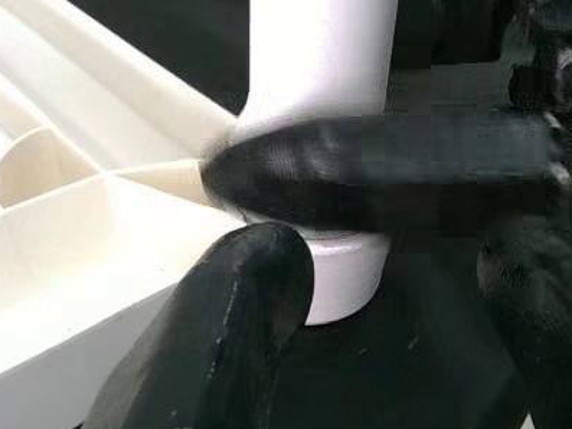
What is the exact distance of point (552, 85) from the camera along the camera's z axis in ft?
0.357

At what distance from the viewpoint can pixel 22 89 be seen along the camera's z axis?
0.832 feet

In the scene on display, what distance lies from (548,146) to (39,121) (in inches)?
6.79

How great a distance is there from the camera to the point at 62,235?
0.559 ft

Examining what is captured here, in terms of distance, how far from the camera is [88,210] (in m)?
0.174

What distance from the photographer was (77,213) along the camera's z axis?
17.3 cm

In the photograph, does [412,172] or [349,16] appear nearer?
[412,172]

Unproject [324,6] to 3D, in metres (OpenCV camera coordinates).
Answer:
(0.009, -0.046, 0.127)

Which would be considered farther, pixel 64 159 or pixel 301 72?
pixel 64 159

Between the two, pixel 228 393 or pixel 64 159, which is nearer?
pixel 228 393

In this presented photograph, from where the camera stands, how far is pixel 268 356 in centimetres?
8.2

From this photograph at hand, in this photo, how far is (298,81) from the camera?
13.6 centimetres

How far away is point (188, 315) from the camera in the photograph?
69 mm

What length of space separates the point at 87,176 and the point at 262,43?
0.264ft

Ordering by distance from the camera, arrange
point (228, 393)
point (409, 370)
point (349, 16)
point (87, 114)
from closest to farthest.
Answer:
1. point (228, 393)
2. point (349, 16)
3. point (409, 370)
4. point (87, 114)

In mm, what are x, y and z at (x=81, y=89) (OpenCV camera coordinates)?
(-84, -52, 254)

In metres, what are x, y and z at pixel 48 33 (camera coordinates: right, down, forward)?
(-0.110, -0.085, 0.286)

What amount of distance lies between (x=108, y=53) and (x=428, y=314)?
164 millimetres

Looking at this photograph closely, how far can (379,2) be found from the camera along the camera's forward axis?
129 millimetres

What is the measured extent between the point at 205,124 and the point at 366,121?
10.1cm

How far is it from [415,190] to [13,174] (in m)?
0.139

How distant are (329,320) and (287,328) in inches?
3.80

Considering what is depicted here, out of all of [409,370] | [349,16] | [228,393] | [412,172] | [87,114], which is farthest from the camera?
[87,114]
